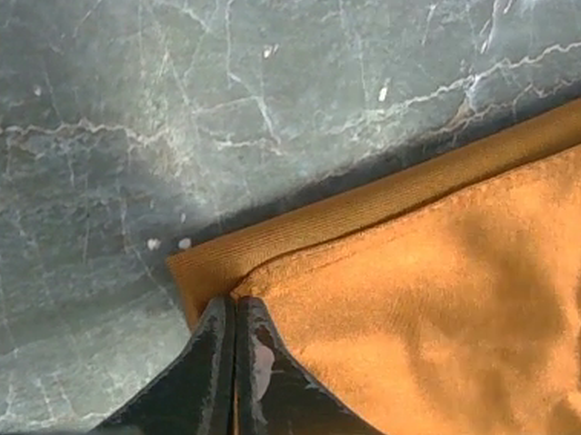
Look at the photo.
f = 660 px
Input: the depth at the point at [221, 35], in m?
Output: 0.130 m
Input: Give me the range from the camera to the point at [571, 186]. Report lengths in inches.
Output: 7.2 in
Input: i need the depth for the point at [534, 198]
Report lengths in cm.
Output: 18.0 cm
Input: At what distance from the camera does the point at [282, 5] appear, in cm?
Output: 13.3 cm
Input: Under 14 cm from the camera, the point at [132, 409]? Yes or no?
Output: yes
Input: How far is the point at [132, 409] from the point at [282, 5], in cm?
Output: 8.5 cm
